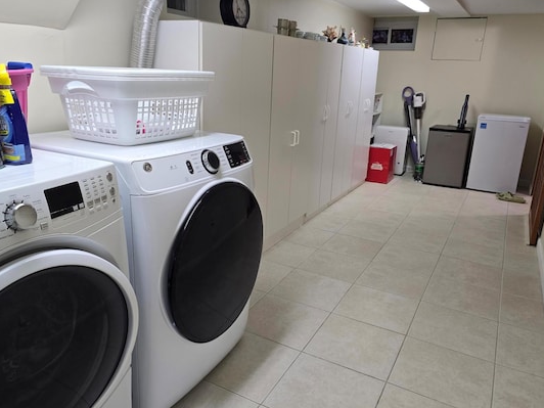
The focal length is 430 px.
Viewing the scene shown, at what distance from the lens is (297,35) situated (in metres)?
3.12

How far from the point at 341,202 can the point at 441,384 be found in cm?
259

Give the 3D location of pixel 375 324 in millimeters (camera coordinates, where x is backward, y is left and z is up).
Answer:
(-2343, -557, -649)

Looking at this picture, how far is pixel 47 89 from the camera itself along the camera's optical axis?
1808 mm

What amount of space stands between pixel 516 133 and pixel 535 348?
3.41 metres

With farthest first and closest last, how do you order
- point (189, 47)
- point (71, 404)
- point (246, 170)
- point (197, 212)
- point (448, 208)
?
point (448, 208) > point (189, 47) > point (246, 170) > point (197, 212) > point (71, 404)

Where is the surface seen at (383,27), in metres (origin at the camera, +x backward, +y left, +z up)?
(-5.92, -1.54, 2.44)

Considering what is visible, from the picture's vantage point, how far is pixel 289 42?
9.26 feet

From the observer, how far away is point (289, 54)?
9.37 ft

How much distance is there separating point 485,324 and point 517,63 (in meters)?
4.00

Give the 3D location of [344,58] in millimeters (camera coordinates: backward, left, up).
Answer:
(-3776, -633, 1280)

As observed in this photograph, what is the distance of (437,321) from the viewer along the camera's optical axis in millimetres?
2407

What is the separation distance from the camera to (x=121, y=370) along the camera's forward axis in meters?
1.32

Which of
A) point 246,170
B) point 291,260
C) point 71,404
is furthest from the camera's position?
point 291,260

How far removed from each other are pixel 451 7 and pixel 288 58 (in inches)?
99.6

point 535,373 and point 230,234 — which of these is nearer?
point 230,234

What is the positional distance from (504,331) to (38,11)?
2.69 metres

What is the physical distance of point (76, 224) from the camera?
1.08 meters

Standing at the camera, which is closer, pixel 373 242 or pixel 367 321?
pixel 367 321

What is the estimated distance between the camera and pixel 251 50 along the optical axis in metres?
2.44

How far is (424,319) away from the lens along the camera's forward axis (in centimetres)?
242

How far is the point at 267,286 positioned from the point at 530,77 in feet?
14.5

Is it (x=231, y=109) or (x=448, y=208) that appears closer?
(x=231, y=109)
